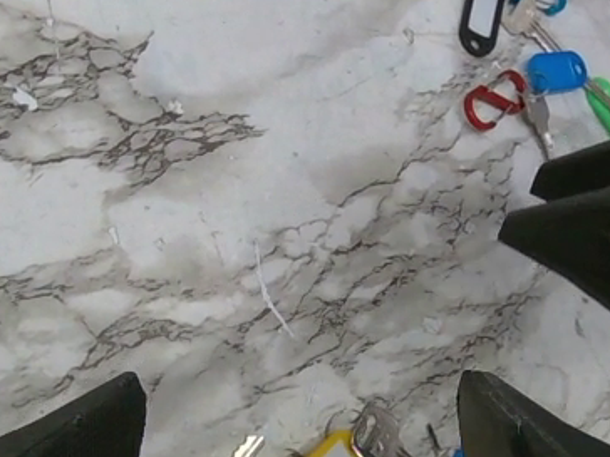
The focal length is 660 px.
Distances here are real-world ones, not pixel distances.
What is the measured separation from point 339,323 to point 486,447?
6.45 inches

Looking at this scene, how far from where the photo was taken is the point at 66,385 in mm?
227

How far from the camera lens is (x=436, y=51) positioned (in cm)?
34.5

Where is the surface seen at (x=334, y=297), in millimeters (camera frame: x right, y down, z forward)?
(13, 30, 283)

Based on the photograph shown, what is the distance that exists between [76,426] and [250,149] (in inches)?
7.40

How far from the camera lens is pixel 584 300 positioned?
353 mm

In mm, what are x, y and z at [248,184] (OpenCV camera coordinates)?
(-23, -17, 278)

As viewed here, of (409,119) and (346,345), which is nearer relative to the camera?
(346,345)

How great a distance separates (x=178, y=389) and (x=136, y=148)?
0.308ft

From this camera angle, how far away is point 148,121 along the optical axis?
26.5 cm

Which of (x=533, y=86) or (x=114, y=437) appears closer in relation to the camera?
(x=114, y=437)

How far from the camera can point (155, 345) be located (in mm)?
244

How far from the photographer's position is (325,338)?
0.907 ft

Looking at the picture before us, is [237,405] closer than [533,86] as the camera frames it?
Yes

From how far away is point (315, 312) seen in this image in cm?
27.8

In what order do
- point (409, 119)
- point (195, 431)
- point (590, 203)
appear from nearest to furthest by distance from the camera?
point (590, 203) < point (195, 431) < point (409, 119)

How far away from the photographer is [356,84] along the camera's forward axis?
31.6cm

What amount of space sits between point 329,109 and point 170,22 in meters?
0.077

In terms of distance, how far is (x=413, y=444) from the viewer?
282 millimetres

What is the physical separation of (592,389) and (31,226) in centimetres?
28.5

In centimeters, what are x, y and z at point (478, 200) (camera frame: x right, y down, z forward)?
(8.8, -1.4, 33.4)

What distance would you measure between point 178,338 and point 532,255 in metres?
0.136

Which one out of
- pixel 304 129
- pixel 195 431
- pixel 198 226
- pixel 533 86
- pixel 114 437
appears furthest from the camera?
pixel 533 86
